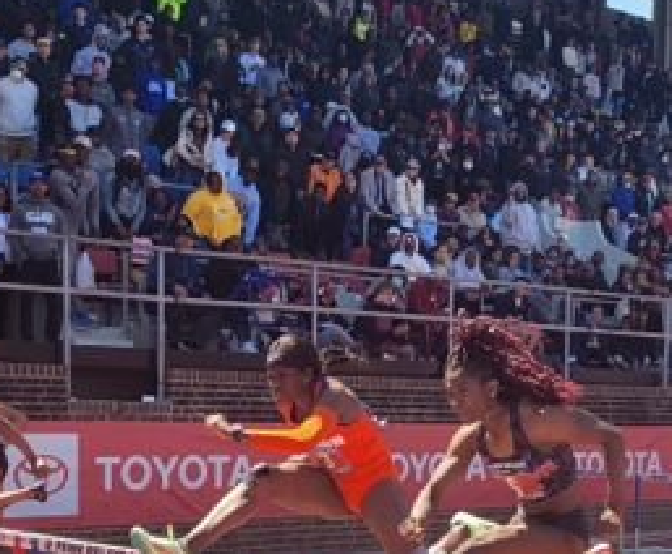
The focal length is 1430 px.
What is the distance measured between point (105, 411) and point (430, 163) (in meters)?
8.96

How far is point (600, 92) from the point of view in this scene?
29345mm

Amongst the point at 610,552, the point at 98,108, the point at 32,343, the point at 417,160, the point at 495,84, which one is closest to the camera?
the point at 610,552

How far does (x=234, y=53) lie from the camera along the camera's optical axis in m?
21.1

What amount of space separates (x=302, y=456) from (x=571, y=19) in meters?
25.4

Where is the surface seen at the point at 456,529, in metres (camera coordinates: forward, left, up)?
(6.87, -0.58, -1.23)

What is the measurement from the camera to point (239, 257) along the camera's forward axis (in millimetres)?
15256

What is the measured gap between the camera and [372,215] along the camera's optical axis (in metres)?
19.9

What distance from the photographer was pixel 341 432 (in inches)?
313

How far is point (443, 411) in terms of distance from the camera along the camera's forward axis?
58.1 ft

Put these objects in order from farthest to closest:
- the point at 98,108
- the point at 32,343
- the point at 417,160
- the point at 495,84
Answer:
1. the point at 495,84
2. the point at 417,160
3. the point at 98,108
4. the point at 32,343

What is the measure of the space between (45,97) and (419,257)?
16.6ft

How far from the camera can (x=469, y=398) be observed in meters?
6.81

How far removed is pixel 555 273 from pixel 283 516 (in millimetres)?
5941

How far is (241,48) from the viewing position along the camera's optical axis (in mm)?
21508

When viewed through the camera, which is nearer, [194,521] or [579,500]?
[579,500]

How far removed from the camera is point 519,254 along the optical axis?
20995 mm

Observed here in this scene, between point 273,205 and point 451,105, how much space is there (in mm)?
6602

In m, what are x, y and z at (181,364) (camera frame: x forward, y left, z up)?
(15.72, 1.67, -0.96)

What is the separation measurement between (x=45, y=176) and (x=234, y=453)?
392 centimetres

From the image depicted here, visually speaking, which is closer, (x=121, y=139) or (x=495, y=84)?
(x=121, y=139)

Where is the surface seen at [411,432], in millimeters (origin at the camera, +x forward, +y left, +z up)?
(17094, -910, -1872)

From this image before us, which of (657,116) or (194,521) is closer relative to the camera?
(194,521)
